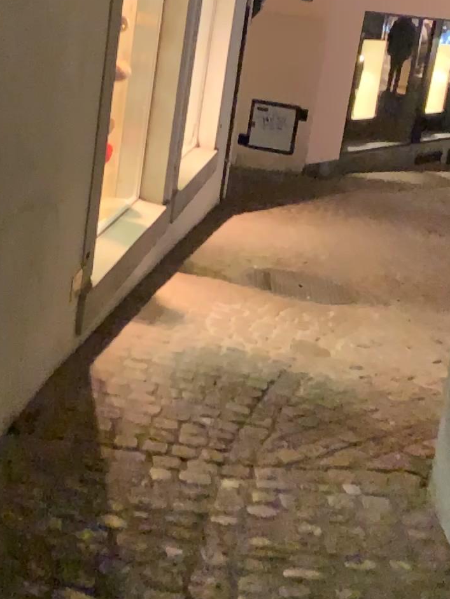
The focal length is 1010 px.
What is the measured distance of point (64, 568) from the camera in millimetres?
2563

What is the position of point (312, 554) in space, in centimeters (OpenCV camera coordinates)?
(24, 70, 284)

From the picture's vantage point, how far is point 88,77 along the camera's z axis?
11.4 ft

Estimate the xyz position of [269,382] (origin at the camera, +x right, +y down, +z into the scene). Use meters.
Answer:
(0.18, 0.34, 4.20)

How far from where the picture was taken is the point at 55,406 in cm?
359

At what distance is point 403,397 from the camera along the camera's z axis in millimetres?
4223

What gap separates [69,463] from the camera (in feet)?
10.4

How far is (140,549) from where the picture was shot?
2737mm

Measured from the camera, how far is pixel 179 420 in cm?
366

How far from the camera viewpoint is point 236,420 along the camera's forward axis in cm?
374

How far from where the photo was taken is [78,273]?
385cm

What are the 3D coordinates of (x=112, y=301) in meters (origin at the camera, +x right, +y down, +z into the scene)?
(-0.53, 0.01, 4.74)
